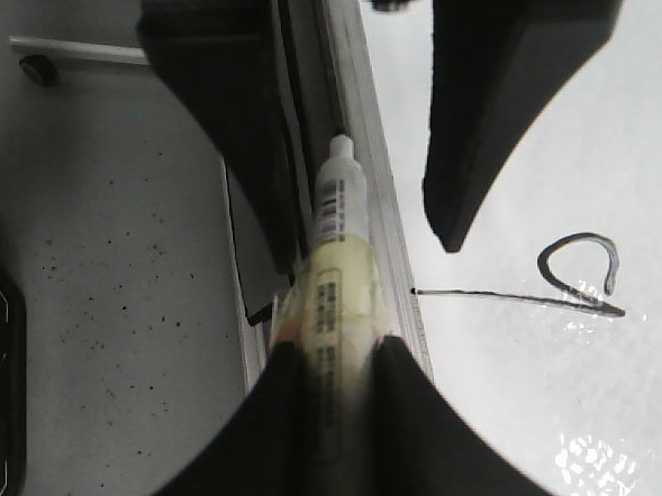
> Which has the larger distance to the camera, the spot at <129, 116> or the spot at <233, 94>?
the spot at <129, 116>
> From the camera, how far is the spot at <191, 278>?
1094 mm
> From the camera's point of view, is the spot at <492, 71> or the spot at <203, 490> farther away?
the spot at <492, 71>
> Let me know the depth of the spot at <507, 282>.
270 mm
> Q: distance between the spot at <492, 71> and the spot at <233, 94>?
49 mm
